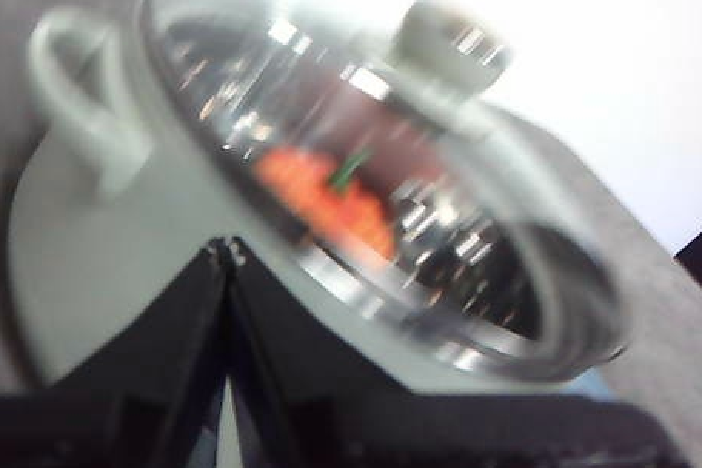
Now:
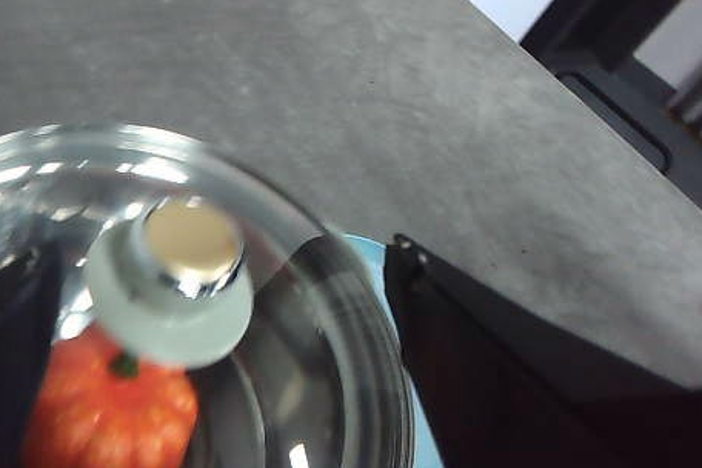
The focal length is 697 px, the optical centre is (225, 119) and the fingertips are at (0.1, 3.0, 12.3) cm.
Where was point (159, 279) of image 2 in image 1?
[442, 31]
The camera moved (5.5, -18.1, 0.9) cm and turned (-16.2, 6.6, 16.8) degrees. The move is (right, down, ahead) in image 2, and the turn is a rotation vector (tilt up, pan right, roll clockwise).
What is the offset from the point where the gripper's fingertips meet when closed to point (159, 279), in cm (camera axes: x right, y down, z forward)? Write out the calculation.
Same point in image 1: (442, 31)
Lens distortion: small
With the camera's turn undone = (442, 31) rotated by (16.2, -6.6, -16.8) degrees = (306, -228)
Disparity in y = -228 - 279 = -507 px
Pixels from centre = -228 - 119 = -347 px
Depth = (focal length · move down - pixels from centre · move ahead) / disparity = (697 · (-18.1) - (-347) · 0.9) / (-507) = (-12615.7 - (-312.3)) / (-507) = -12303.4 / (-507) = 24.3 cm
Right of the camera = (x - centre x) · depth / focal length = (159 - 225) · 24.3 / 697 = -2.3 cm
Down from the camera = (y - centre y) · depth / focal length = (279 - 119) · 24.3 / 697 = 5.6 cm
From the fingertips = (right, down, depth) - fingertips = (-2.3, 5.6, 24.3) - (0.1, 3.0, 12.3) = (-2.4, 2.6, 12.0) cm
Between the fingers? no
